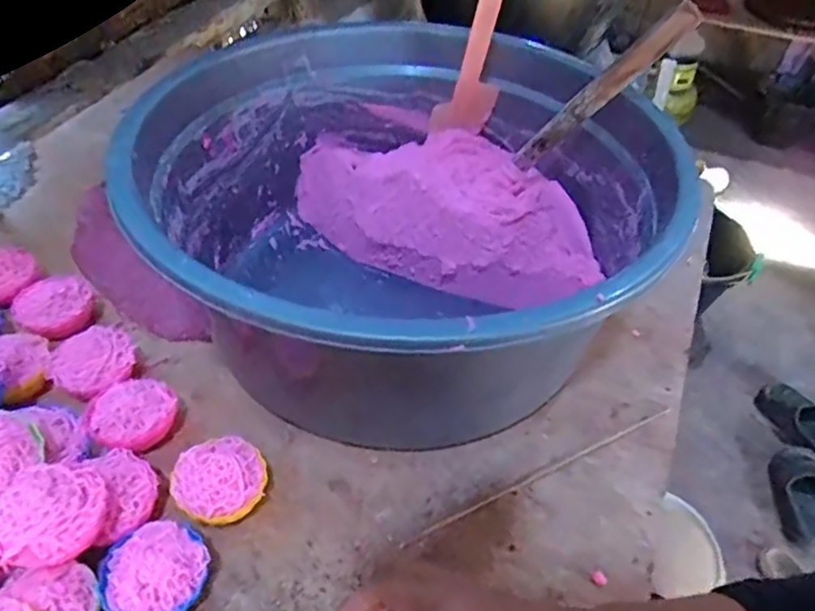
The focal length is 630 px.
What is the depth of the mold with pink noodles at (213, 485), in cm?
43.5
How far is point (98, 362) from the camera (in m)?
0.485
